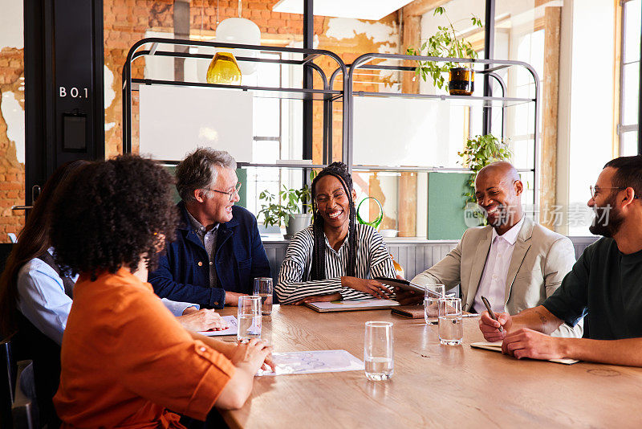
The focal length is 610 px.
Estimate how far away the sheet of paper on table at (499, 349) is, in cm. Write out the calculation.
Opposite edges: (472, 342), (578, 362)
True span ≈ 30.3 cm
Apparent span = √((578 - 472)² + (362 - 342)²) = 108 px
Depth = focal length × true span / apparent span = 610 × 30.3 / 108 = 171.1 cm
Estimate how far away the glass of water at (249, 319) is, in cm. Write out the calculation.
Opposite edges: (246, 295), (246, 342)
True span ≈ 13.7 cm
Apparent span = 342 - 295 = 47 px
Depth = focal length × true span / apparent span = 610 × 13.7 / 47 = 177.8 cm
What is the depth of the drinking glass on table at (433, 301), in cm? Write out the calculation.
Opposite edges: (435, 283), (433, 324)
True span ≈ 13.5 cm
Apparent span = √((435 - 433)² + (324 - 283)²) = 41 px
Depth = focal length × true span / apparent span = 610 × 13.5 / 41 = 200.9 cm
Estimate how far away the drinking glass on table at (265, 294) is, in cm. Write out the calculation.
Opposite edges: (264, 277), (263, 315)
True span ≈ 13.7 cm
Apparent span = √((264 - 263)² + (315 - 277)²) = 38 px
Depth = focal length × true span / apparent span = 610 × 13.7 / 38 = 219.9 cm
